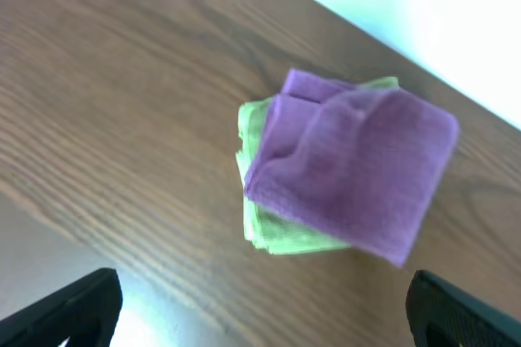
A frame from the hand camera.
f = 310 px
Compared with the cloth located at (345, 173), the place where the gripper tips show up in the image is lower.
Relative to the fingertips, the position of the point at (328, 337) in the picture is lower.
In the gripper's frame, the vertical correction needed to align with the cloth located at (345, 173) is 3.3 centimeters down.
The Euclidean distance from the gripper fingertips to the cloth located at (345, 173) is 16.5 centimeters.
